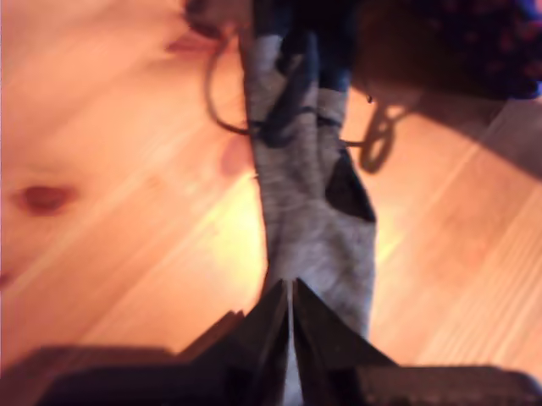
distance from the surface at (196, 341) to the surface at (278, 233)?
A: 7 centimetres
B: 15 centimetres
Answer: A
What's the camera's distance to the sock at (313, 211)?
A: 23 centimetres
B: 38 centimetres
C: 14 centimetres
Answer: A
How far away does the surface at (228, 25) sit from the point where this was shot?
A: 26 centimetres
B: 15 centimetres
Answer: A
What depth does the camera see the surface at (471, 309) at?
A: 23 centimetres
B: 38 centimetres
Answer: A
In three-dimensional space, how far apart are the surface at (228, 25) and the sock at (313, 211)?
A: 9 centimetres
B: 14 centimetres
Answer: B
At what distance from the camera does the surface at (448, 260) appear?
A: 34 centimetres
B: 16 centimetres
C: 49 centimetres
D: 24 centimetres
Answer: D
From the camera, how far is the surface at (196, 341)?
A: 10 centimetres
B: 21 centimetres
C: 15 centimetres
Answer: B
